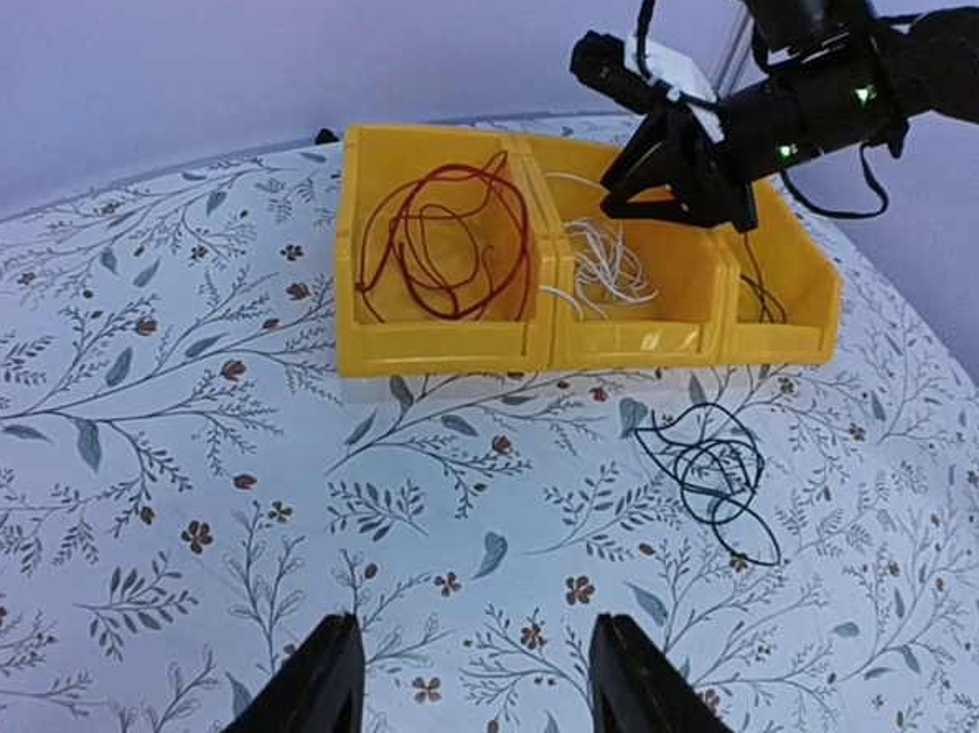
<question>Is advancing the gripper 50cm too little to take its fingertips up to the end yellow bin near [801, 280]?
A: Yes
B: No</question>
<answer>B</answer>
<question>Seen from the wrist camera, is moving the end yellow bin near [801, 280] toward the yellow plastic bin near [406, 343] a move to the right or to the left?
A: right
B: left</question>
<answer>B</answer>
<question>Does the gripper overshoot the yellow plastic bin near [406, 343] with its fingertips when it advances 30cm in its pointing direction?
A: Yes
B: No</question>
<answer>A</answer>
